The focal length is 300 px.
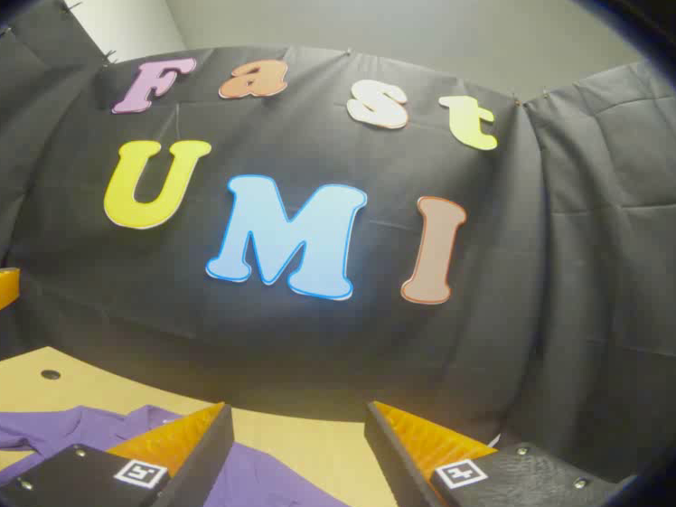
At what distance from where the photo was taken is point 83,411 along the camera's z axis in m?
0.301

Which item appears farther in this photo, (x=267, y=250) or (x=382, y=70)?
(x=382, y=70)

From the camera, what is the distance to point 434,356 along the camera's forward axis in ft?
2.209

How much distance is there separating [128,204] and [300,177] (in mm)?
467

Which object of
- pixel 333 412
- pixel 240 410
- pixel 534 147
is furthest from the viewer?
pixel 534 147

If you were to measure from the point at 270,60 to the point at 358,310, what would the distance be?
96.6 cm

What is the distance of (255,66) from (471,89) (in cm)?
77.9

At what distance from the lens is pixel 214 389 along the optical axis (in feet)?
1.922

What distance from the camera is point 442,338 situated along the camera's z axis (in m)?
0.679

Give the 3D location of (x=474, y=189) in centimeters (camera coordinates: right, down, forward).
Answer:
(38.7, -21.0, 74.3)

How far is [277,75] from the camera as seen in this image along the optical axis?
76.5cm

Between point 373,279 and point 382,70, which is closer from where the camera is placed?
point 373,279

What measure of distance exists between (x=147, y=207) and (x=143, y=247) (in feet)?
0.392

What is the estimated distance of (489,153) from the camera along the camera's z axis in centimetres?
77.6

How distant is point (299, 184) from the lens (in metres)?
0.683

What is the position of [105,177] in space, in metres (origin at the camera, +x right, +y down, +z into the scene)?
(-0.662, -0.272, 0.616)

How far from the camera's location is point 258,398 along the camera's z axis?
0.602 meters
